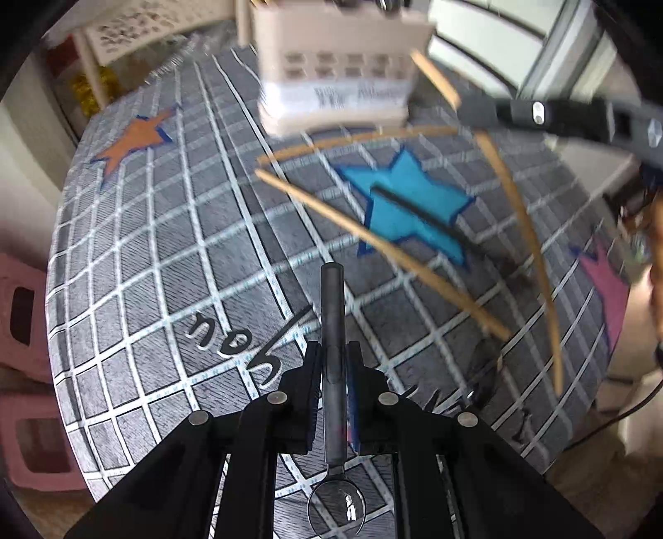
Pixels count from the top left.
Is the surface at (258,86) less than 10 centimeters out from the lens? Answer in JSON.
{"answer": false}
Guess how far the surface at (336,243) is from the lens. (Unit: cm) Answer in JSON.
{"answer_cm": 17.5}
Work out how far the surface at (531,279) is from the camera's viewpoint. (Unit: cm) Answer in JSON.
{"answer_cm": 18.2}
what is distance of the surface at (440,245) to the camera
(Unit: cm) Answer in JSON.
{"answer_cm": 18.3}
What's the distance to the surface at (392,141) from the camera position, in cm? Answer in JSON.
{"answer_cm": 22.4}
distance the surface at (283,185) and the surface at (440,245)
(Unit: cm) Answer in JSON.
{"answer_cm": 13.1}
